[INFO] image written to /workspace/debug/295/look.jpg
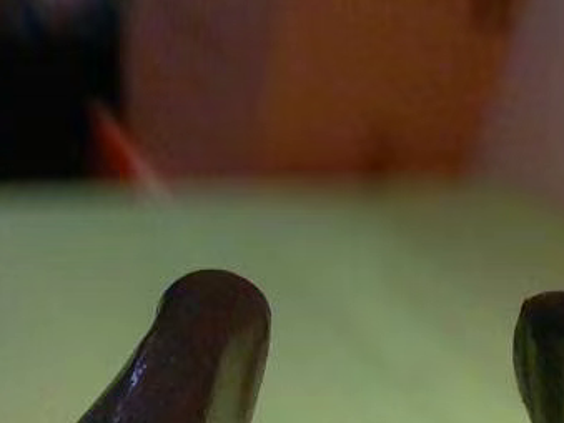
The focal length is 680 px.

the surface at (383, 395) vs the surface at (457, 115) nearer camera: The surface at (383, 395)
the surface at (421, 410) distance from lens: 36.4 cm
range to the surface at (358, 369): 38.9 cm
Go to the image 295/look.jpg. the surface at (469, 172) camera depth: 83.1 cm
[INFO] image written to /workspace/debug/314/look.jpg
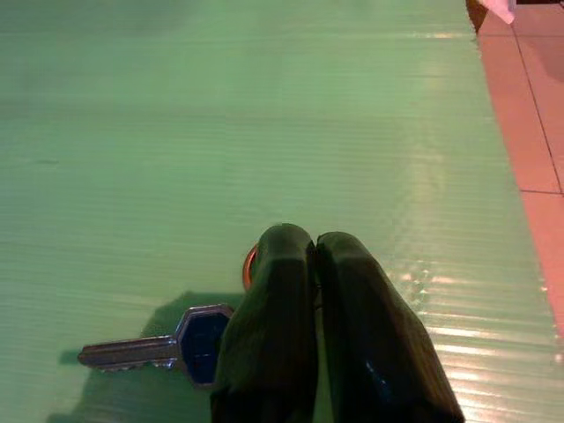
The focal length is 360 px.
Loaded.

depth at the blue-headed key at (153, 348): 10.0 cm
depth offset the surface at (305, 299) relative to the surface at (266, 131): -7.7 cm
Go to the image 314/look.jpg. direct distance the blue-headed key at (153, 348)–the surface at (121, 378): 1.2 cm
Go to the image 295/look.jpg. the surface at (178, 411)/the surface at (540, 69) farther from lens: The surface at (540, 69)
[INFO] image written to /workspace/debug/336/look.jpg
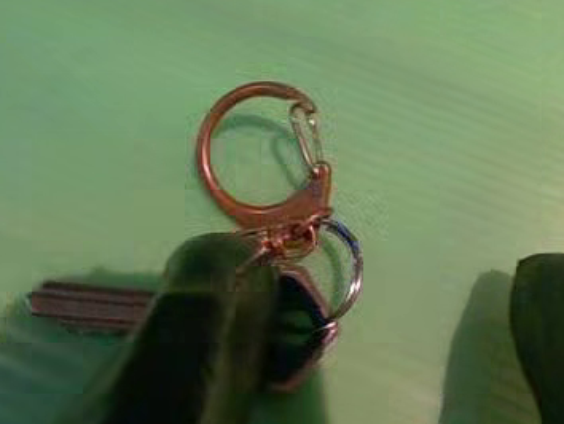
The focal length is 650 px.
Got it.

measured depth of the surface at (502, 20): 14.3 cm
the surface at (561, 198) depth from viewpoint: 11.9 cm
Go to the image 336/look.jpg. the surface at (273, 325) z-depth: 10.7 cm
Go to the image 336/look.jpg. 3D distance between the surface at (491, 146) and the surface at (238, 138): 5.0 cm
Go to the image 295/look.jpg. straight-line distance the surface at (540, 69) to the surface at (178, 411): 77.7 cm
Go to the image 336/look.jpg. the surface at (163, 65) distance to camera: 13.6 cm
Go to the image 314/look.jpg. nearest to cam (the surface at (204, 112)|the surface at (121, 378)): The surface at (121, 378)
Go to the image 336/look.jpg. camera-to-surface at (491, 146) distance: 12.5 cm
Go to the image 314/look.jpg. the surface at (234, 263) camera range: 11.4 cm
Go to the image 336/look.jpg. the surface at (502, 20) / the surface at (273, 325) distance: 8.9 cm
